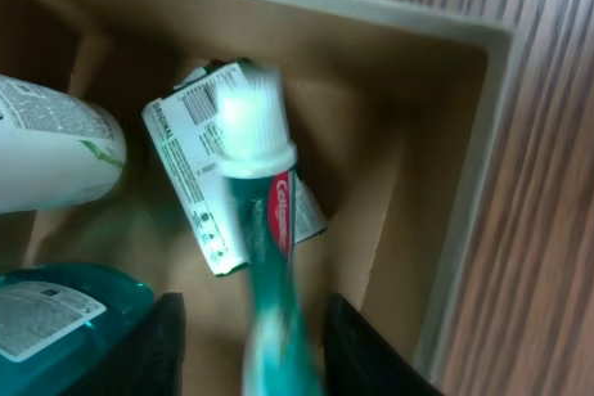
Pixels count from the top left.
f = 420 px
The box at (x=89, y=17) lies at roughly 7.6 inches from the camera.
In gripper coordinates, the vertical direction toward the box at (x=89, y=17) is up.
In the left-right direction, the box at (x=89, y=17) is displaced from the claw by 3.0 inches to the left.
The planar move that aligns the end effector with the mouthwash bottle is 3.0 inches to the left and 1.4 inches down.
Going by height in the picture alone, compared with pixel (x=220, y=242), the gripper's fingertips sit lower.
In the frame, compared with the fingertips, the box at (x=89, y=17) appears higher.
